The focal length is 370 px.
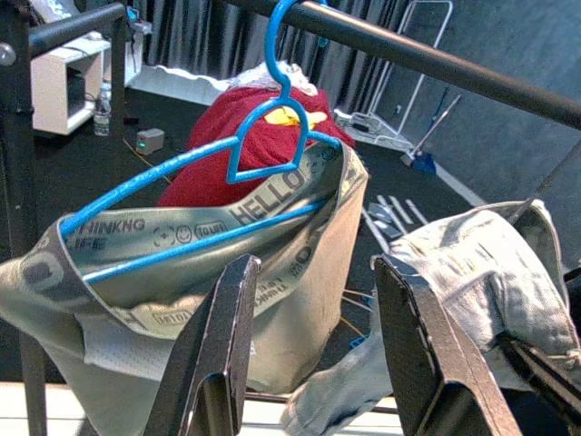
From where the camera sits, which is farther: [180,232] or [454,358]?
[180,232]

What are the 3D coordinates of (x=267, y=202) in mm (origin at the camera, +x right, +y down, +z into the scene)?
(-21, -12, 299)

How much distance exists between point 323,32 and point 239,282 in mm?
203

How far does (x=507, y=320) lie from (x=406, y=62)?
24.5 centimetres

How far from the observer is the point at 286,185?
0.31 meters

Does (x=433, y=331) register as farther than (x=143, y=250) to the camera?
No

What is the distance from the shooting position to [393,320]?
0.09 m

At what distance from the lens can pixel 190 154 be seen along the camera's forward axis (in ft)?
0.69

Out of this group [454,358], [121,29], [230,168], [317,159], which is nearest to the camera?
[454,358]

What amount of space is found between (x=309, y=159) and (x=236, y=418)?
0.835 feet

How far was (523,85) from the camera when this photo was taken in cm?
26.5

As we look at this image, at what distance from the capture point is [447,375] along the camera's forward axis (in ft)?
0.22

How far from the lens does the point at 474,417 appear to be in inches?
2.52

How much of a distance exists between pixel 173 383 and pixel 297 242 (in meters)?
0.24

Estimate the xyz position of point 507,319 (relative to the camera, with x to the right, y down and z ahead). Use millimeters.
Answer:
(195, 92, 334)

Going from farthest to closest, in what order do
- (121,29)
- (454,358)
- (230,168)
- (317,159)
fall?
1. (121,29)
2. (317,159)
3. (230,168)
4. (454,358)

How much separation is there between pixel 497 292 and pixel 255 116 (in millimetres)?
263

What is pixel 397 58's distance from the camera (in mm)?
252

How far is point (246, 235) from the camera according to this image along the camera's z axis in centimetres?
27.8

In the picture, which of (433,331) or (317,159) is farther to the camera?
(317,159)

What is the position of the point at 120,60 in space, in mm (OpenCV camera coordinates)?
(-261, -238, 557)

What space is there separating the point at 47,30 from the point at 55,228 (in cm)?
24.6

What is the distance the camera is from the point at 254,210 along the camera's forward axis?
0.29m
